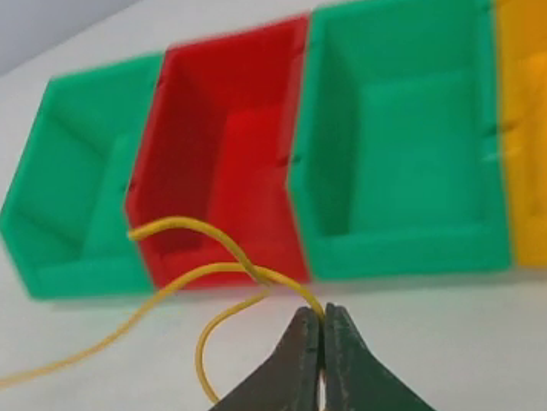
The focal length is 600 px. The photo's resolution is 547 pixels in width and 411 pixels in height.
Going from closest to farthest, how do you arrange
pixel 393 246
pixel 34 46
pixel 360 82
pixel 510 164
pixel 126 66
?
pixel 510 164 → pixel 393 246 → pixel 360 82 → pixel 126 66 → pixel 34 46

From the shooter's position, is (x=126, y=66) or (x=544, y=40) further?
(x=126, y=66)

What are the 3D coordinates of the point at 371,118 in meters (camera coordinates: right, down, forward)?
(0.073, -0.063, 0.441)

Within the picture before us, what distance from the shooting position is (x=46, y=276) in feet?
1.50

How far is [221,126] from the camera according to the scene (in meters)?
0.50

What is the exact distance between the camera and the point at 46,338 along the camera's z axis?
0.49 meters

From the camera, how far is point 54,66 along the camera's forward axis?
68.9 cm

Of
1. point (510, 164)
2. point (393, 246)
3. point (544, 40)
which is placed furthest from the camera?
point (544, 40)

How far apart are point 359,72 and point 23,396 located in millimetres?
355

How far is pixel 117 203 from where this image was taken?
0.52 meters

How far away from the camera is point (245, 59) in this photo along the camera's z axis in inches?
17.78

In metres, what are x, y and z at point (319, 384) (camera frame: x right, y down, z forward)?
(0.008, 0.029, 0.097)

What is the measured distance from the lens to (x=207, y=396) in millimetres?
393

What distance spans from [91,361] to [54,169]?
158 millimetres

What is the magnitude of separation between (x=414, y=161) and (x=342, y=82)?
7.6 centimetres

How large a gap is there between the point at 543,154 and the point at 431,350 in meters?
0.14

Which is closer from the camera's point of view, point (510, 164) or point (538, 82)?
point (510, 164)

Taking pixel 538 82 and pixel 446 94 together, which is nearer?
pixel 538 82

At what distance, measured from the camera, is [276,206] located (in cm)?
44.1

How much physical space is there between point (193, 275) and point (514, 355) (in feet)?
0.67

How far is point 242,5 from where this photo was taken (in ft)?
1.93

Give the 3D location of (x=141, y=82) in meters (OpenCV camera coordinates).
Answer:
(-0.103, -0.097, 0.491)
